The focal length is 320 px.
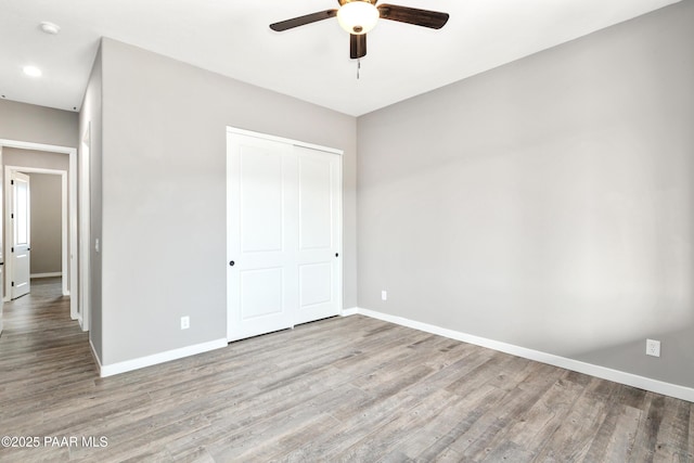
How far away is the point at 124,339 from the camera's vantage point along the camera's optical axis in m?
2.81

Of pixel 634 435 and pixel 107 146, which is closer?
pixel 634 435

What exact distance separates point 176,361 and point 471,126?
12.4 ft

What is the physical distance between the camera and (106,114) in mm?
2764

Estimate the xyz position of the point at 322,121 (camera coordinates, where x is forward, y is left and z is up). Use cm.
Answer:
(437, 33, 148)

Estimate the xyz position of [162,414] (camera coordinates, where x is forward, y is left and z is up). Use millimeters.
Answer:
(2178, 1241, -1230)

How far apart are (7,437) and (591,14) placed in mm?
4862

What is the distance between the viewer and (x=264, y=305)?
3812mm

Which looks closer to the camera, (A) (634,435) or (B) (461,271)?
(A) (634,435)

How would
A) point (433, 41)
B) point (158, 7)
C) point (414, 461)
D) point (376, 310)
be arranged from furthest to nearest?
1. point (376, 310)
2. point (433, 41)
3. point (158, 7)
4. point (414, 461)

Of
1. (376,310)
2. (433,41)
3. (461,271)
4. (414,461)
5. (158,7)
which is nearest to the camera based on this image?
(414,461)

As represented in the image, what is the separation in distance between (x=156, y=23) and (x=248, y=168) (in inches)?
58.8

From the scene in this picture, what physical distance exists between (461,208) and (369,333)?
1.80 meters

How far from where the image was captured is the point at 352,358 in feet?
10.3

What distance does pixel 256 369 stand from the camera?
288cm

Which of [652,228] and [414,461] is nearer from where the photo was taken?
[414,461]

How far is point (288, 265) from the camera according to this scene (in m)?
4.06

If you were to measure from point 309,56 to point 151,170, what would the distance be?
1.82m

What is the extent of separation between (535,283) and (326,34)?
9.58 feet

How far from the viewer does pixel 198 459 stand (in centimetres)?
175

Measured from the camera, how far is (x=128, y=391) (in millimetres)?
2479

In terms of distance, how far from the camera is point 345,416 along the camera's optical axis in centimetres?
216

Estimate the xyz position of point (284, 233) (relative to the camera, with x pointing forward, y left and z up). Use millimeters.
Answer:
(3998, 768, -27)
